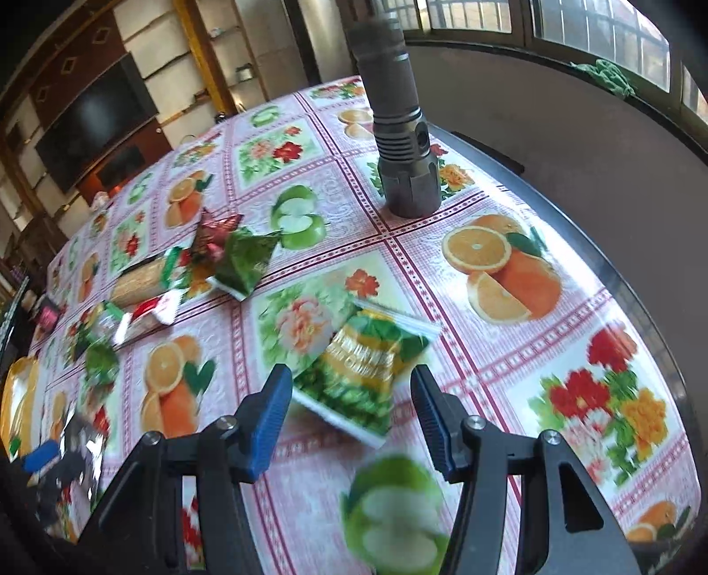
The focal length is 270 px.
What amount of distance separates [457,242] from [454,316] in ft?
0.197

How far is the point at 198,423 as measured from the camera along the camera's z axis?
0.140 meters

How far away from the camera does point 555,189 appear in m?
0.639

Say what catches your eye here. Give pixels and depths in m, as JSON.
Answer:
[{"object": "grey flashlight", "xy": [401, 120], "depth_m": 0.144}]

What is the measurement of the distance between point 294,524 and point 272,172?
303 mm

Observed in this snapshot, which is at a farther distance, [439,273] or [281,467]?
[439,273]

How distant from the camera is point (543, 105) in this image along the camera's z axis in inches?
20.27

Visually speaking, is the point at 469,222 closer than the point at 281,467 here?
No

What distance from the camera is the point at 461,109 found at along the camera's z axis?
88.0 centimetres

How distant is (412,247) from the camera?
186 millimetres

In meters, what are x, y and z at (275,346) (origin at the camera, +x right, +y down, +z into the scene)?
(-0.046, 0.029, 0.162)

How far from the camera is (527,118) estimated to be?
60.2 centimetres

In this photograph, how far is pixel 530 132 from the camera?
2.042ft

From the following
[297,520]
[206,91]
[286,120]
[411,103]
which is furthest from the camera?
[206,91]

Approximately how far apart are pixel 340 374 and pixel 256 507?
0.291ft

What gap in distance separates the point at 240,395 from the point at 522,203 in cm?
24.7

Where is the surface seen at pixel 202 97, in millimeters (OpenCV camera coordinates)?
(-1153, -1572, 1439)

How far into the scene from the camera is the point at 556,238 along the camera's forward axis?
153 millimetres
